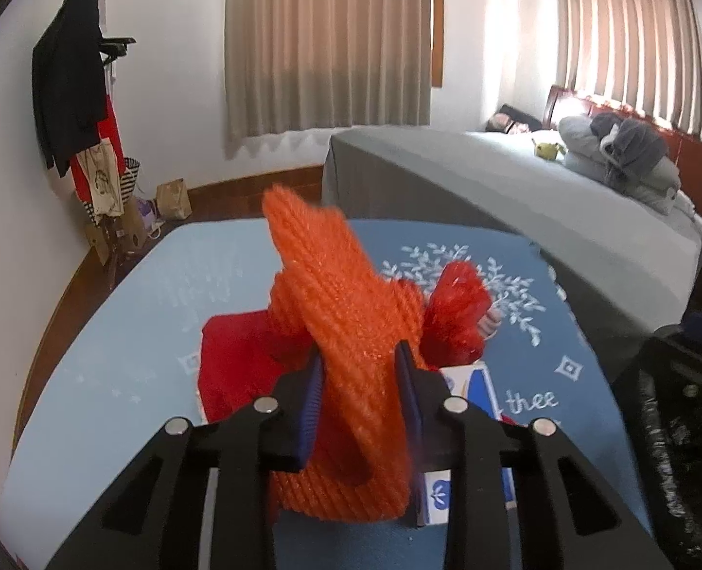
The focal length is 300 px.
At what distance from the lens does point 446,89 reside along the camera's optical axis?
2067mm

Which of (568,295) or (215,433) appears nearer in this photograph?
(215,433)

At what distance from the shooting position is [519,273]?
337mm

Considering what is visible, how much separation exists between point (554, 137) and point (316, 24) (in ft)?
5.70

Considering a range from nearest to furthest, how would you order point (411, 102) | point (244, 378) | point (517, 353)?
1. point (244, 378)
2. point (517, 353)
3. point (411, 102)

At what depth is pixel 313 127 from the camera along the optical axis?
1838mm

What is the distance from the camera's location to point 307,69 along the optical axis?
1563 millimetres

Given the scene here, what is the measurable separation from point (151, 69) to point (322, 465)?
7.096 ft

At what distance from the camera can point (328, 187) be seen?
1.62 metres

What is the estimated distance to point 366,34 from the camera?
1512mm

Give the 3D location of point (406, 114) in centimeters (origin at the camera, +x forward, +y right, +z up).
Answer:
(199.0, 41.7, 130.4)

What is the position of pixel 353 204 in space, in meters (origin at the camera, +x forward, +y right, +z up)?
(1.442, 0.012, 0.399)

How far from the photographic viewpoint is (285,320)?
0.14 m

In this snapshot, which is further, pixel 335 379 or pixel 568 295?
pixel 568 295

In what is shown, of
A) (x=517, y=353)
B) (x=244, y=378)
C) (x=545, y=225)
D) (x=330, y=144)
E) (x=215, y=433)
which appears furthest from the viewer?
(x=330, y=144)

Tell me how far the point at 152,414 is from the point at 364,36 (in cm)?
226.2

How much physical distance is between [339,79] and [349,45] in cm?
27.7

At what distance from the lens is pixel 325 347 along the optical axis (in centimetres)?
10.5

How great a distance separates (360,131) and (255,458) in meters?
1.61

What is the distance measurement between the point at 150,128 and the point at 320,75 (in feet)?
3.87

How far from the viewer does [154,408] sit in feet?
0.63

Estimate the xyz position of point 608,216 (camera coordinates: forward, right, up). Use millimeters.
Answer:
(636, 782, 203)

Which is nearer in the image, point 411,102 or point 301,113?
point 301,113
